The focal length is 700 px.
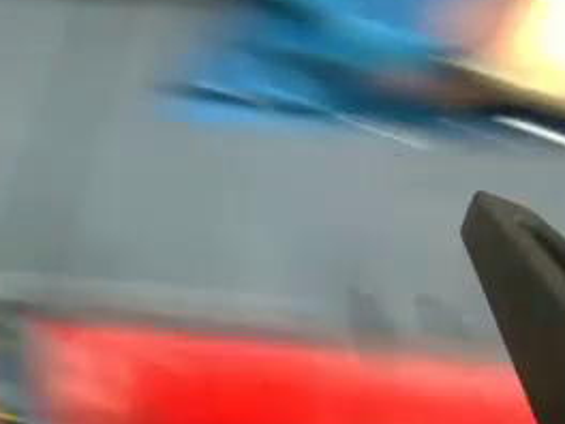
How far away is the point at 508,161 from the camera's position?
20.9 cm

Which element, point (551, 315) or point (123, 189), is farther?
point (123, 189)

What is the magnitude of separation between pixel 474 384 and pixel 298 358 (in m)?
0.040

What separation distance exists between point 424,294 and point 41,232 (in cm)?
9.8

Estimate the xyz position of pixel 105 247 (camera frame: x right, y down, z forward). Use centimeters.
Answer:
(-4.6, 0.9, 17.6)

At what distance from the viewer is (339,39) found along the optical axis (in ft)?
0.630

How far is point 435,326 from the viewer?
174 millimetres

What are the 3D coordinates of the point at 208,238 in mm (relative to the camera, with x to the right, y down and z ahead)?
(-20, 7, 182)

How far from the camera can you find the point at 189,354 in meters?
0.167

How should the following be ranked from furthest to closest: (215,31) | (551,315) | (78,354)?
(215,31), (78,354), (551,315)

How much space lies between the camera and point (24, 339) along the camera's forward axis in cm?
16.5

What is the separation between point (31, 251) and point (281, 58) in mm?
87

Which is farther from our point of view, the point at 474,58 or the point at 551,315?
the point at 474,58

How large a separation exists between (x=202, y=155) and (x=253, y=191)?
0.062 ft

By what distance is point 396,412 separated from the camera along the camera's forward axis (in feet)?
0.570

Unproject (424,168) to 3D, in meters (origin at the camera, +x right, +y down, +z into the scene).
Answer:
(0.038, -0.012, 0.204)

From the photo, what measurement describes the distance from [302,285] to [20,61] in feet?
0.388

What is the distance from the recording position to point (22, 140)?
19.6cm

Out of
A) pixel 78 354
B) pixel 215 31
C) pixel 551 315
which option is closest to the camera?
pixel 551 315

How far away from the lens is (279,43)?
19.9cm

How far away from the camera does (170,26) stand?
233 mm

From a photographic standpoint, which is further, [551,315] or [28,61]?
[28,61]

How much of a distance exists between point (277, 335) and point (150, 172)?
59 mm
